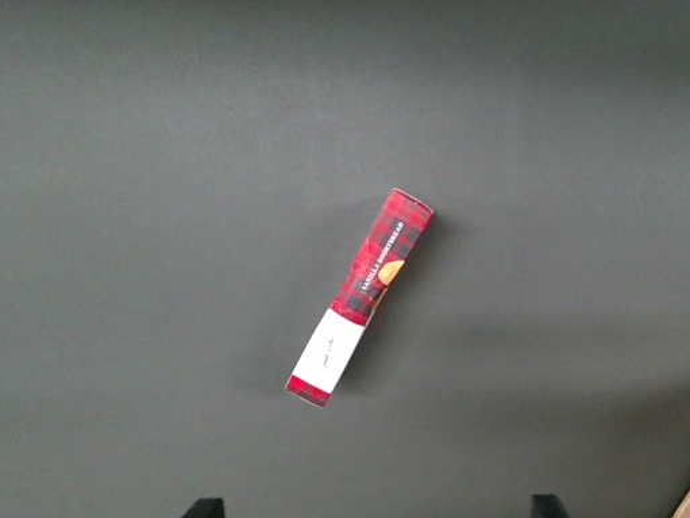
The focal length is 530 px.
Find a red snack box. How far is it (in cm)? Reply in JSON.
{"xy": [362, 296], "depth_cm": 47.2}
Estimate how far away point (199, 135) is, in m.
0.510
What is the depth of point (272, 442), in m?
0.592
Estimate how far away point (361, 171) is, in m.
0.520
